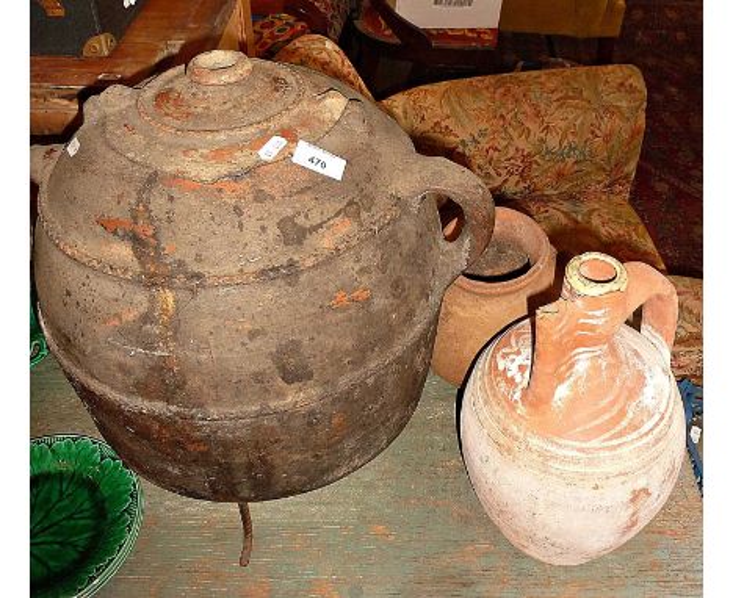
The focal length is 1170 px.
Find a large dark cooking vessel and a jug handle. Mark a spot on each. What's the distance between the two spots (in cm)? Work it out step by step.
Large dark cooking vessel: at (246, 274), depth ≈ 104.8 cm
Jug handle: at (461, 196), depth ≈ 113.8 cm
Difference in the image plane ≈ 21.4 cm
Depth difference = 113.8 − 104.8 = 9.0 cm
Straight-line distance = √(difference in the image plane² + depth difference²) = √(21.4² + 9.0²) = 23.2 cm
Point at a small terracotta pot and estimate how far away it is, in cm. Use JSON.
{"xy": [580, 417], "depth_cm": 111.6}
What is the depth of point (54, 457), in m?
1.335
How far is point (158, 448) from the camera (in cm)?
116.4
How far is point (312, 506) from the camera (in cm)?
132.8
